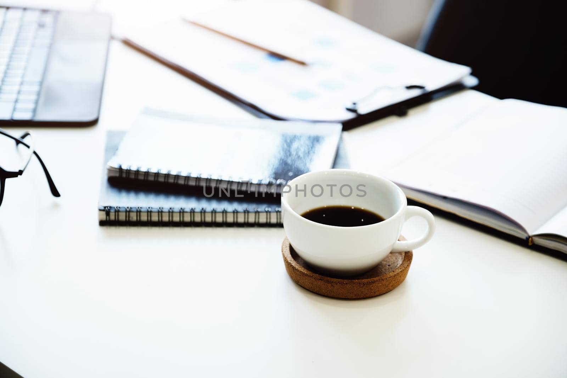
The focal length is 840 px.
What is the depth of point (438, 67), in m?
0.930
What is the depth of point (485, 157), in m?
0.743
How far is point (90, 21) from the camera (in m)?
1.047
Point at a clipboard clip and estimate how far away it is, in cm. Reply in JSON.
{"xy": [374, 91], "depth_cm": 85.7}
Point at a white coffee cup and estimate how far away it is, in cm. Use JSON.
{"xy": [354, 238], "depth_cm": 58.5}
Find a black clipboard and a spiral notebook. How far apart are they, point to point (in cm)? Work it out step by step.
Black clipboard: pixel (349, 123), depth ≈ 81.4 cm
Spiral notebook: pixel (183, 203), depth ≈ 68.5 cm
Gap across the image ≈ 16.4 cm
Depth gap = 81.4 − 68.5 = 12.9 cm
Straight-line distance = √(gap across the image² + depth gap²) = √(16.4² + 12.9²) = 20.9 cm
